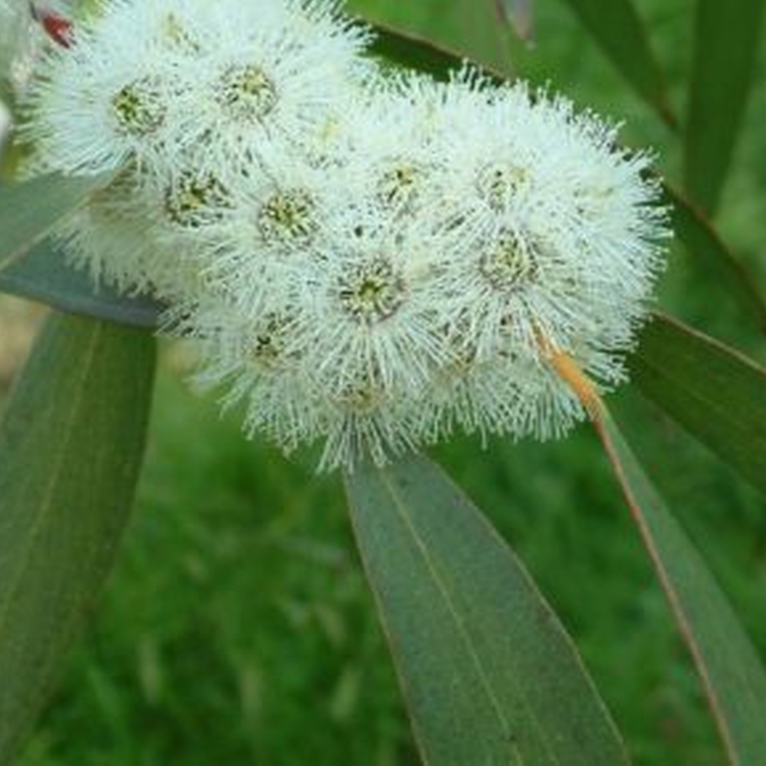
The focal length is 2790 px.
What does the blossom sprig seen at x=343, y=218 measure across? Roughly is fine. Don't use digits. four centimetres
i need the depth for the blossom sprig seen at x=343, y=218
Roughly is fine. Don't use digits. twenty-seven centimetres
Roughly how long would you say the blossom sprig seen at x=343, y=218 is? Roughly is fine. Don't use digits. six centimetres
